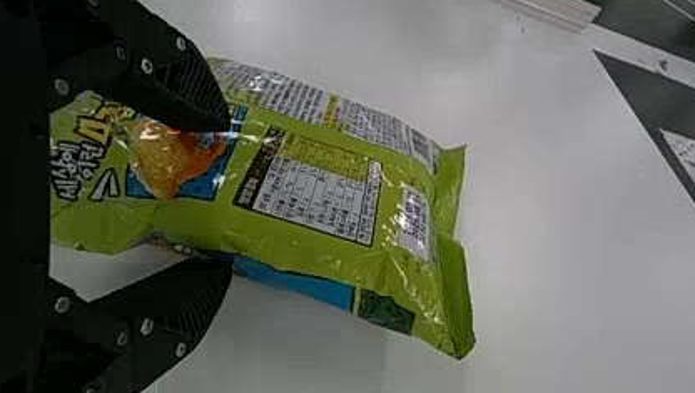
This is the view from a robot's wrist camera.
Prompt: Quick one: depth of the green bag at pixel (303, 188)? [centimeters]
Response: 17.6 cm

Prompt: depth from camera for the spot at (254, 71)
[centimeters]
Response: 23.6 cm

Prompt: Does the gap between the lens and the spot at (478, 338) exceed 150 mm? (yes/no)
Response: Yes

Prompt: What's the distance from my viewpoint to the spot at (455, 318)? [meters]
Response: 0.175 m

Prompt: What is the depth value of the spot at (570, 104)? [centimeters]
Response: 44.2 cm

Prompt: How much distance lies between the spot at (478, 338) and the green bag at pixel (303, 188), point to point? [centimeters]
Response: 14.6 cm

